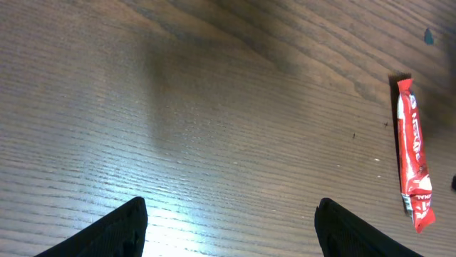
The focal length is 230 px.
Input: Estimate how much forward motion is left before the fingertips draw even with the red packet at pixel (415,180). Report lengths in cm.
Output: 11.8cm
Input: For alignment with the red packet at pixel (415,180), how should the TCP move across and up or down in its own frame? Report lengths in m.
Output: right: 0.192m; down: 0.080m
